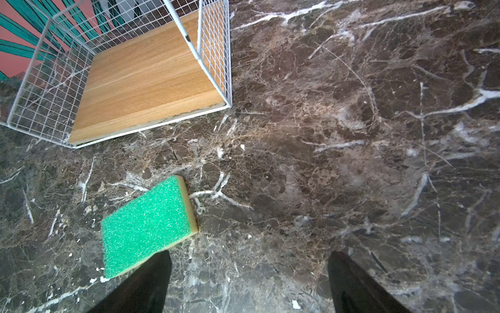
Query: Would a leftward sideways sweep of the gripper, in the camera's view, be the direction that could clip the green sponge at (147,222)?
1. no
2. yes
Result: 2
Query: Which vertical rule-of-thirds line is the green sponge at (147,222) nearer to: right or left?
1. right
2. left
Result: 2
